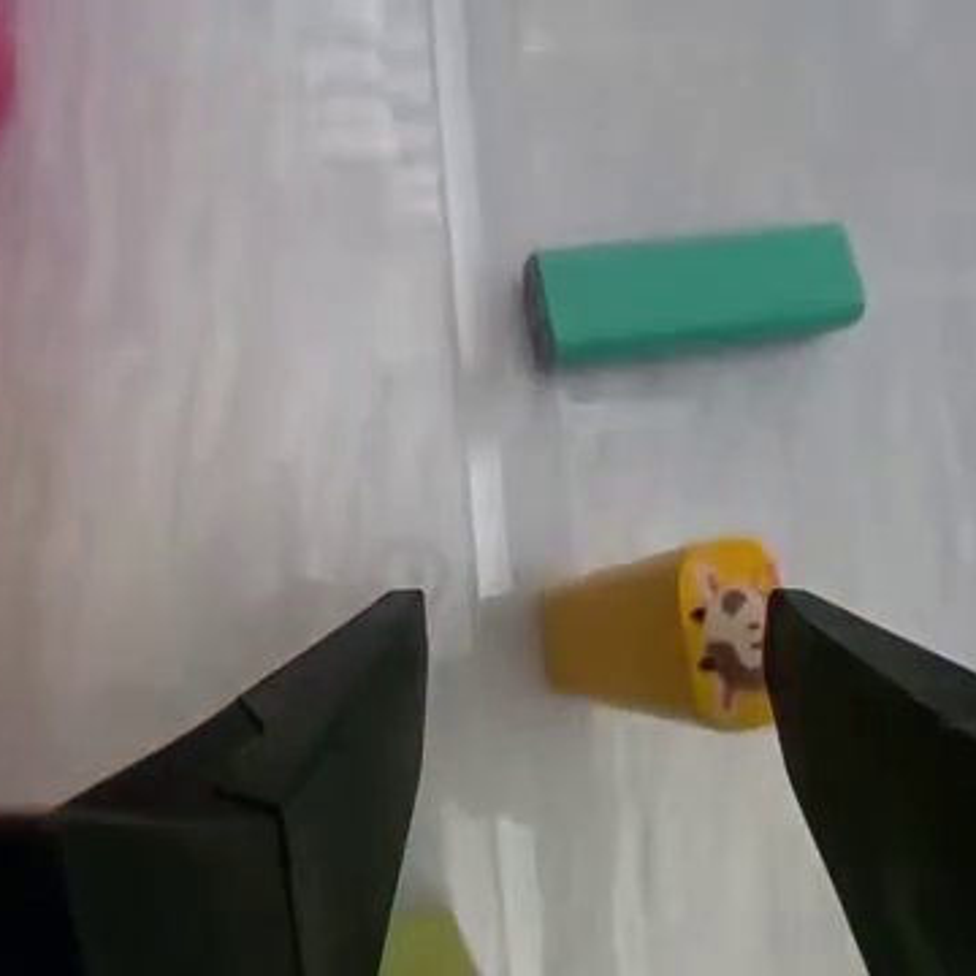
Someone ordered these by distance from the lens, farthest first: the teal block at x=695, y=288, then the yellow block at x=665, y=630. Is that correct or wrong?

correct

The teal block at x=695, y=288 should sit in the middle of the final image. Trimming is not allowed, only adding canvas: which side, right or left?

right

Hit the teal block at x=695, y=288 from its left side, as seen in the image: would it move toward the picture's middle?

no

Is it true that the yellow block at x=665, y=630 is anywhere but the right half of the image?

no

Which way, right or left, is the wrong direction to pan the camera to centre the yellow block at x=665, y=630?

left

